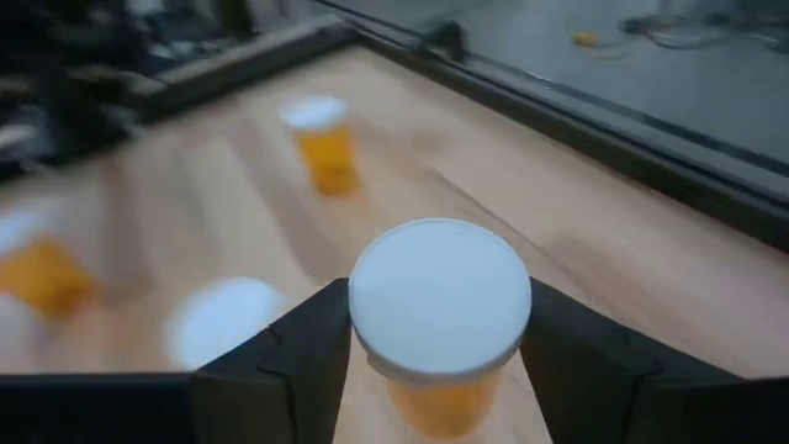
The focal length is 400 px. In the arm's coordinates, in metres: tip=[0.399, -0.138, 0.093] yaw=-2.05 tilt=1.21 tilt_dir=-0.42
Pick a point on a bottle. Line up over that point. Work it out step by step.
Bottle: at (439, 313)
Where the gripper would land: (435, 294)
Offset right in the image ~ 0.001 m
Offset up in the image ~ -0.015 m
Image right, in the arm's axes = (cos(yaw), sin(yaw)) = (cos(-2.05), sin(-2.05)) = (-0.461, -0.887)
Image up, in the arm's axes = (-sin(yaw), cos(yaw)) = (0.887, -0.461)
Move = offset right * image right + offset up * image up = 0.001 * (-0.461, -0.887) + (-0.015) * (0.887, -0.461) = (-0.014, 0.006) m
New position = tip + move = (0.399, -0.138) + (-0.014, 0.006) = (0.385, -0.132) m
Length of the move = sqrt((-0.014)**2 + 0.006**2) = 0.015 m
Lined up to begin with (within 0.02 m)? 0.015 < 0.02, so yes
